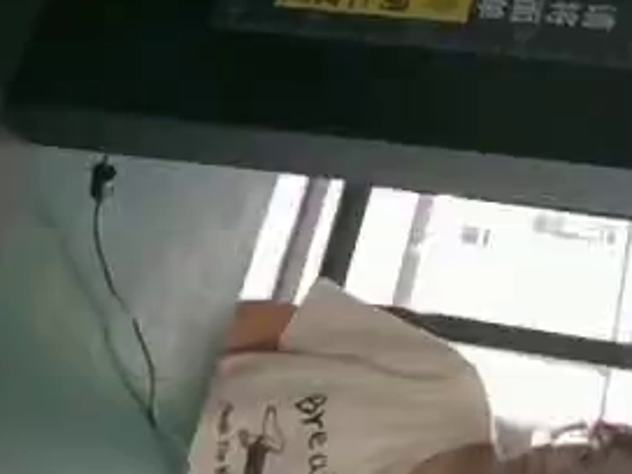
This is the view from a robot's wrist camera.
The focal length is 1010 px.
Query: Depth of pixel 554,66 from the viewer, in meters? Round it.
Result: About 0.46m.
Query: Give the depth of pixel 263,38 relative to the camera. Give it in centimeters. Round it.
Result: About 50cm.
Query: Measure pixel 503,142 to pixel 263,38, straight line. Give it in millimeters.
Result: About 132mm.
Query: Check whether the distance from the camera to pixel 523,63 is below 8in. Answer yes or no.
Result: No.
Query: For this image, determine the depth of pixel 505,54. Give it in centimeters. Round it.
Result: About 46cm.
